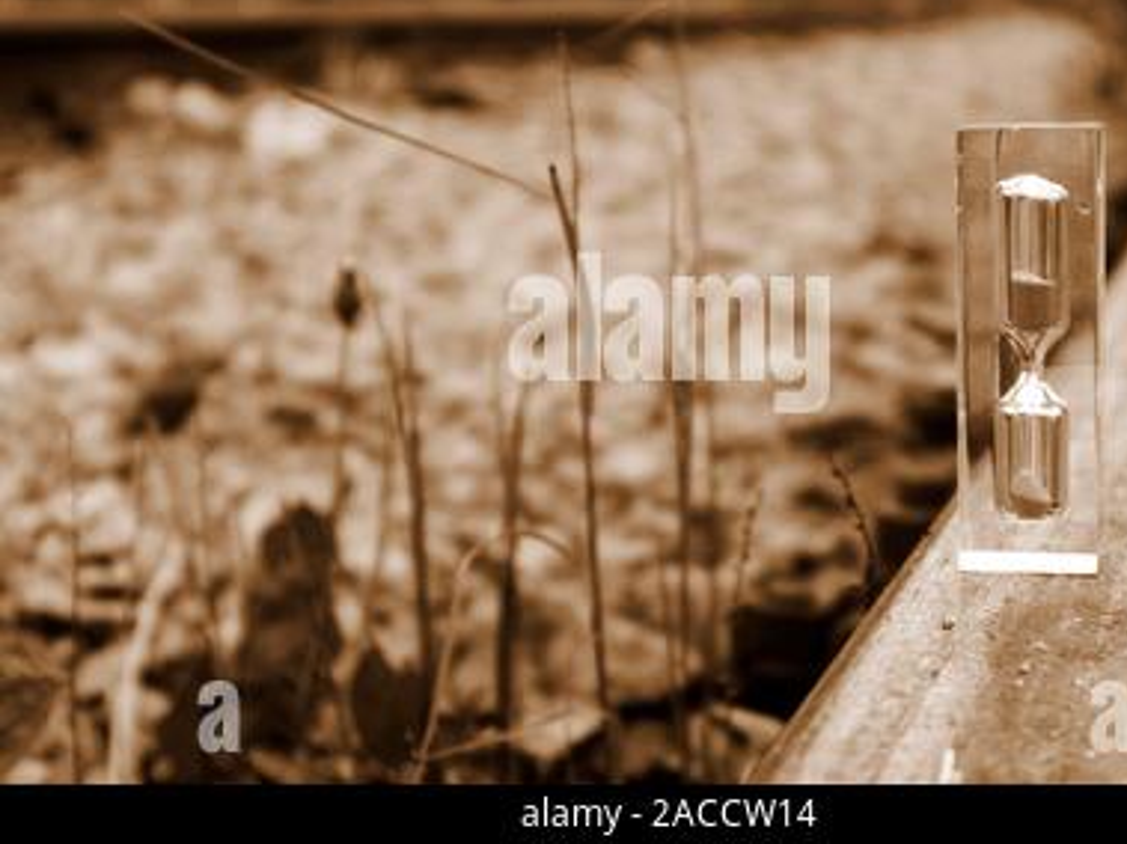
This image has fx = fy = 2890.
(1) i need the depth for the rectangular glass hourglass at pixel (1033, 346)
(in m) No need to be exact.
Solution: About 0.67 m
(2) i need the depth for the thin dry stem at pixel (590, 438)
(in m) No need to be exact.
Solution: About 0.71 m
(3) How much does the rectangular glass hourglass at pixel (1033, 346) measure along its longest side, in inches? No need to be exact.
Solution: About 4 in
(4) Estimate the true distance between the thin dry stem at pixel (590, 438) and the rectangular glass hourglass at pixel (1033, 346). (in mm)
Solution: About 116 mm
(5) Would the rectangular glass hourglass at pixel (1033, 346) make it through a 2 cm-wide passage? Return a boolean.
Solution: False
